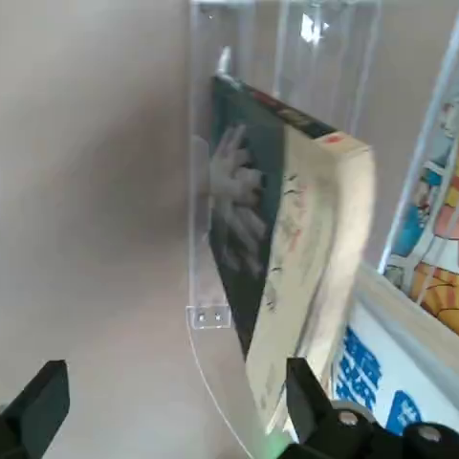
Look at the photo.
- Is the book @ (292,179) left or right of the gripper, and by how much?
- Roughly 4.9cm right for the book @ (292,179).
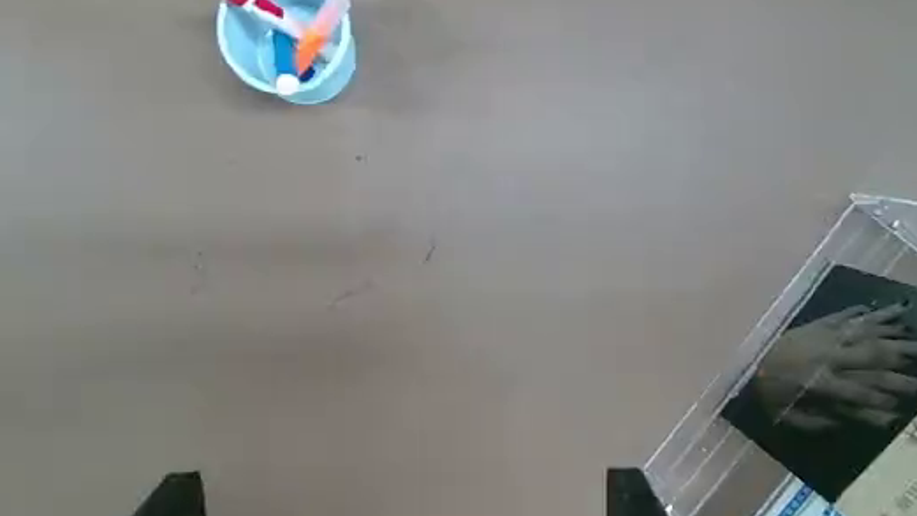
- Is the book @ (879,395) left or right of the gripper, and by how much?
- Roughly 30.0cm right for the book @ (879,395).
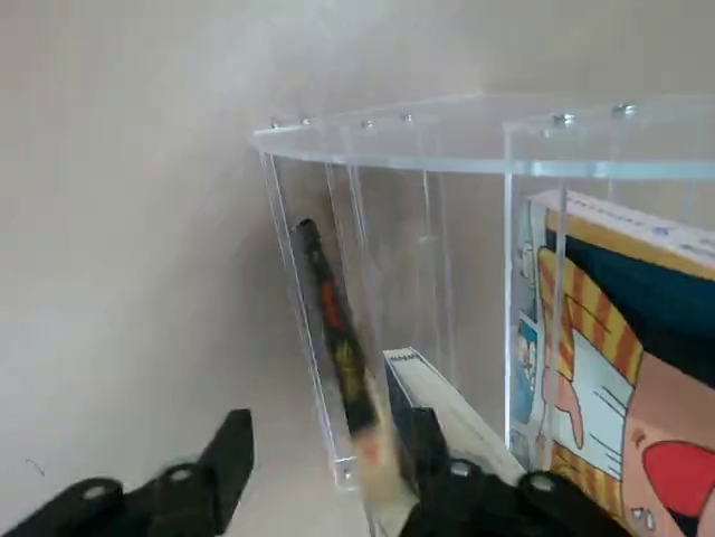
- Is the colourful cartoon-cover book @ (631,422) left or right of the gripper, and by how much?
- Roughly 8.9cm right for the colourful cartoon-cover book @ (631,422).
